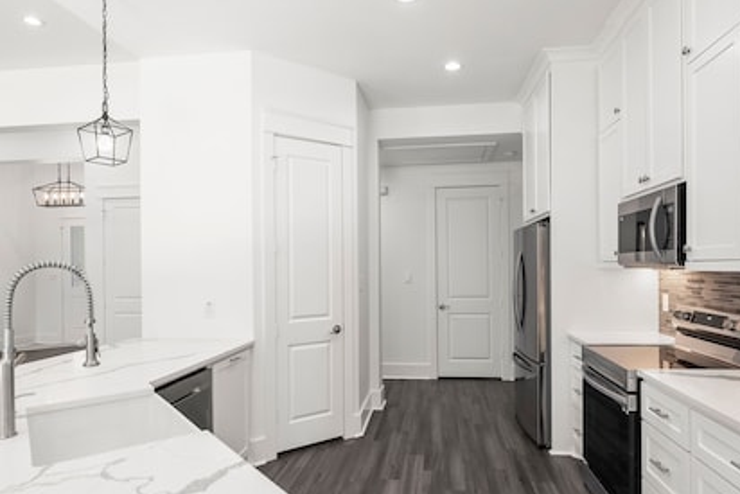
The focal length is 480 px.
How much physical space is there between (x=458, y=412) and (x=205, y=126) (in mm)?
3254

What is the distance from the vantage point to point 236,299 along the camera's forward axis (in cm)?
329

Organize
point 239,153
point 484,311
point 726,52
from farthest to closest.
point 484,311 → point 239,153 → point 726,52

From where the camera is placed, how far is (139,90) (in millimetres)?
3509

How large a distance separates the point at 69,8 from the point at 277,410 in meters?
2.81

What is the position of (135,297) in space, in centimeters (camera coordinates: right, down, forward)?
(-259, 57, 528)

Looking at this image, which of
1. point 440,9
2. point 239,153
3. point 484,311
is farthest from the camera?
point 484,311

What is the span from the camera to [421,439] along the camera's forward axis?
3.69 metres

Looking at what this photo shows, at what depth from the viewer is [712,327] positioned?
2.36m

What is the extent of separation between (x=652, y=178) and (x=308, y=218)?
2.22 m

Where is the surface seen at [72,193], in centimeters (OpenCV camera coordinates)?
(-409, -73, 661)

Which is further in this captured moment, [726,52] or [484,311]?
[484,311]

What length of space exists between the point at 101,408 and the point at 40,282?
25.3 ft

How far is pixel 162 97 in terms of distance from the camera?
342 centimetres

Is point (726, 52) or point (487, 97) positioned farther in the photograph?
point (487, 97)

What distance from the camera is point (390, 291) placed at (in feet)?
19.0

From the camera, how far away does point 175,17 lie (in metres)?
2.87

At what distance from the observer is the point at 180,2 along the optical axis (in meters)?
2.72

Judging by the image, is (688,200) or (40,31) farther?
(40,31)

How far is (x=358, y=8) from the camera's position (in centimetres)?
278

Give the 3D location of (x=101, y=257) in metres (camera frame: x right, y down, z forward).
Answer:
(-2.99, 0.13, 5.32)

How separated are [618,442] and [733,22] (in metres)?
1.87

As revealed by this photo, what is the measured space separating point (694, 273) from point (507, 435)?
183 cm
